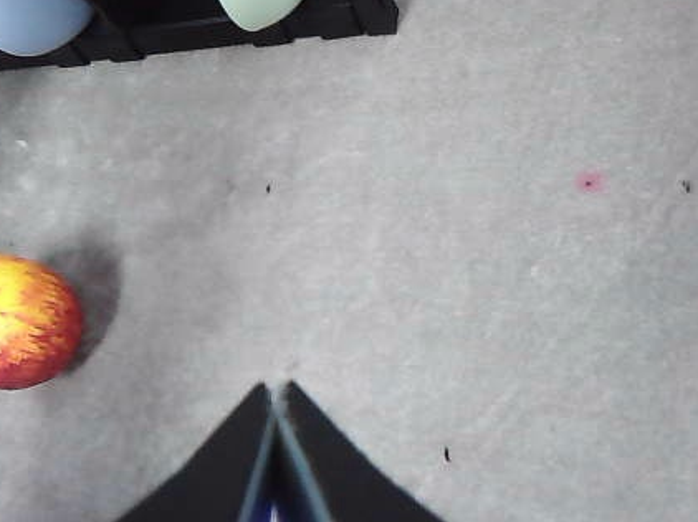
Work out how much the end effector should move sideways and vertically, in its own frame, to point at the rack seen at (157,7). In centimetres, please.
7.4 left, then 5.0 up
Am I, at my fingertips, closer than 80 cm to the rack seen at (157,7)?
yes
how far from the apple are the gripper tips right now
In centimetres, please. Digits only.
28.1
